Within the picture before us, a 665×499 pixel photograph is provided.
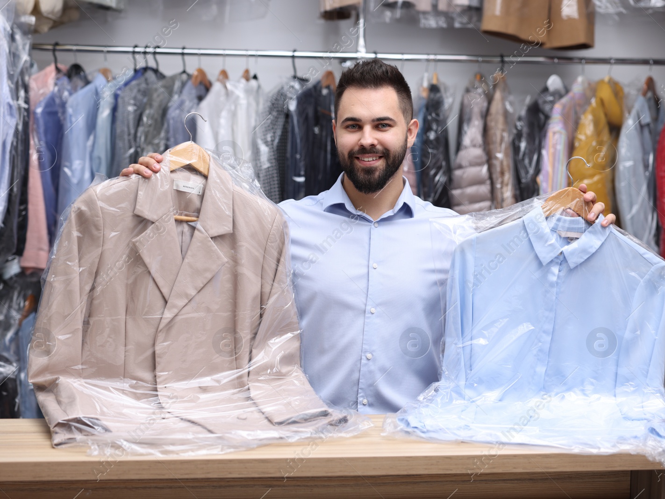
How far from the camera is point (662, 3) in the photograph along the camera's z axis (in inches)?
110

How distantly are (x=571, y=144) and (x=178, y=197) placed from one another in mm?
1946

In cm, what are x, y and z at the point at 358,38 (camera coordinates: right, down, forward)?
(12, -95, 286)

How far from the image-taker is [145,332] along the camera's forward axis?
145cm

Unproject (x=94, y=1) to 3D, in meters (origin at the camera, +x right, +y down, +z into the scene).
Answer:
(-1.05, -1.09, 2.78)

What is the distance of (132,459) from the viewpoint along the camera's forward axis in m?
1.18

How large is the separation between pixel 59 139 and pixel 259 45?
1116 mm

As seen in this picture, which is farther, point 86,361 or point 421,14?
point 421,14

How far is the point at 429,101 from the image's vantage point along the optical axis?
111 inches

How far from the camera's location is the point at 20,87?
8.04 ft

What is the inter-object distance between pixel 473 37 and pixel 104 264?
2515 mm

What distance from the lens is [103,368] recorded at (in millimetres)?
1405

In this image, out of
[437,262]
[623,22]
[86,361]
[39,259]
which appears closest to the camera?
[86,361]

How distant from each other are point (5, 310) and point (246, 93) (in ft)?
4.80

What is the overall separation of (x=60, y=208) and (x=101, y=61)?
2.92ft

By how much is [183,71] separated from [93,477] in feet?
6.85

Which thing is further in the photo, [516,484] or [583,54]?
[583,54]

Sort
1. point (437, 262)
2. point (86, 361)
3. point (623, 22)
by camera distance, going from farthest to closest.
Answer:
point (623, 22)
point (437, 262)
point (86, 361)

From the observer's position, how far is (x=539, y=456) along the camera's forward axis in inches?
50.0

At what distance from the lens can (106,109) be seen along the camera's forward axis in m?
2.66

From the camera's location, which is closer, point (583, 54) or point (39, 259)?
point (39, 259)

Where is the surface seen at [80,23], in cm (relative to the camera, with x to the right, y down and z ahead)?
(-123, -110, 307)

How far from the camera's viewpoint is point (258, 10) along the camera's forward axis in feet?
9.91
